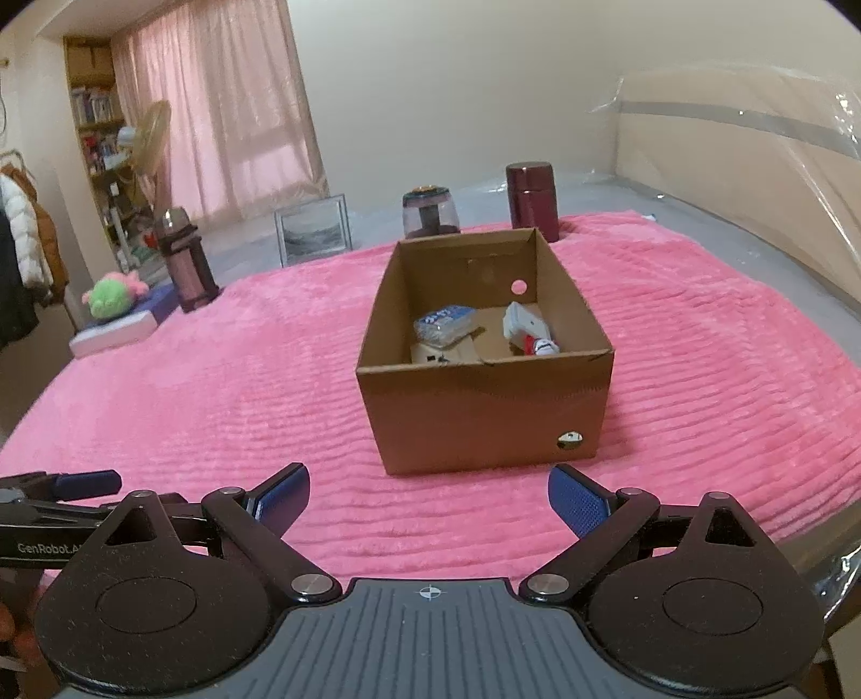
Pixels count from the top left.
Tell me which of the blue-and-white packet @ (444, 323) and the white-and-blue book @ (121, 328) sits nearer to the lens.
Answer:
The blue-and-white packet.
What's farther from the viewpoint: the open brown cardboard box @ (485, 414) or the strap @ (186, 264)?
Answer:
The strap.
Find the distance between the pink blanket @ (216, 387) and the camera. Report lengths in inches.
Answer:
Approx. 23.8 inches.
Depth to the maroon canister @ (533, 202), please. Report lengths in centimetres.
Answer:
Approx. 82.3 centimetres.
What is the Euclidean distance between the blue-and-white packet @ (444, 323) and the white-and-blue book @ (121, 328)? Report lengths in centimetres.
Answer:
Approx. 91.1 centimetres.
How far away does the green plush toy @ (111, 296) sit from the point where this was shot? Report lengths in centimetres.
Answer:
Approx. 87.0 centimetres.
